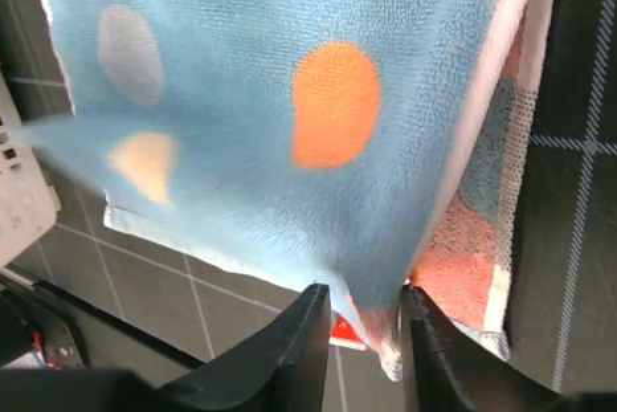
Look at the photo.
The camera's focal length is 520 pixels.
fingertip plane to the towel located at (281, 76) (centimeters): 8.1
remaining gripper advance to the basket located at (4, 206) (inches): 5.5
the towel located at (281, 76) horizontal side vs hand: left
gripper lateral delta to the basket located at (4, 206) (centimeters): 23.2 left
